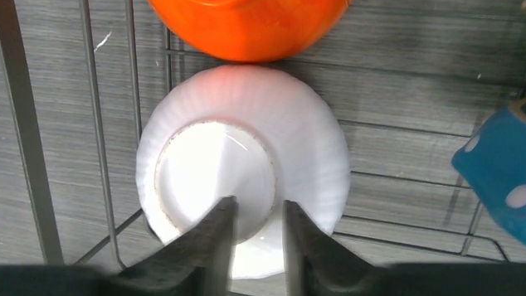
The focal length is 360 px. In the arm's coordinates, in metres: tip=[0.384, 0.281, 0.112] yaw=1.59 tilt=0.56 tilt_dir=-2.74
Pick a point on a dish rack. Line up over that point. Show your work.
Dish rack: pixel (36, 190)
Going straight down, the gripper lands at: (256, 206)
Offset right in the image ≈ -0.093 m
Offset up in the image ≈ 0.005 m
Image right, in the arm's axes = (cos(yaw), sin(yaw)) = (cos(1.59), sin(1.59)) = (-0.019, 1.000)
Image up, in the arm's axes = (-sin(yaw), cos(yaw)) = (-1.000, -0.019)
Move = offset right * image right + offset up * image up = -0.093 * (-0.019, 1.000) + 0.005 * (-1.000, -0.019) = (-0.003, -0.093) m
New position = tip + move = (0.384, 0.281) + (-0.003, -0.093) = (0.381, 0.188) m
Distance to move = sqrt((-0.003)^2 + (-0.093)^2) = 0.093 m
Lined up before moving (within 0.02 m)? 0.093 >= 0.02, so no
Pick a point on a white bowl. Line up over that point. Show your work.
White bowl: pixel (243, 139)
Going straight down, the gripper lands at: (256, 206)
Offset right in the image ≈ -0.004 m
Offset up in the image ≈ 0.029 m
Image right, in the arm's axes = (cos(yaw), sin(yaw)) = (cos(1.59), sin(1.59)) = (-0.019, 1.000)
Image up, in the arm's axes = (-sin(yaw), cos(yaw)) = (-1.000, -0.019)
Move = offset right * image right + offset up * image up = -0.004 * (-0.019, 1.000) + 0.029 * (-1.000, -0.019) = (-0.029, -0.005) m
New position = tip + move = (0.384, 0.281) + (-0.029, -0.005) = (0.355, 0.276) m
Distance to move = sqrt((-0.029)^2 + (-0.005)^2) = 0.029 m
Lined up before moving (within 0.02 m)? 0.029 >= 0.02, so no
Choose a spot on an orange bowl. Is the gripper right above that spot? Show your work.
Orange bowl: pixel (250, 13)
Going straight down, the gripper lands at: (256, 206)
Offset right in the image ≈ -0.007 m
Offset up in the image ≈ 0.075 m
Image right, in the arm's axes = (cos(yaw), sin(yaw)) = (cos(1.59), sin(1.59)) = (-0.019, 1.000)
Image up, in the arm's axes = (-sin(yaw), cos(yaw)) = (-1.000, -0.019)
Move = offset right * image right + offset up * image up = -0.007 * (-0.019, 1.000) + 0.075 * (-1.000, -0.019) = (-0.075, -0.008) m
New position = tip + move = (0.384, 0.281) + (-0.075, -0.008) = (0.309, 0.273) m
Distance to move = sqrt((-0.075)^2 + (-0.008)^2) = 0.075 m
Lined up (within 0.02 m)? 0.075 >= 0.02, so no
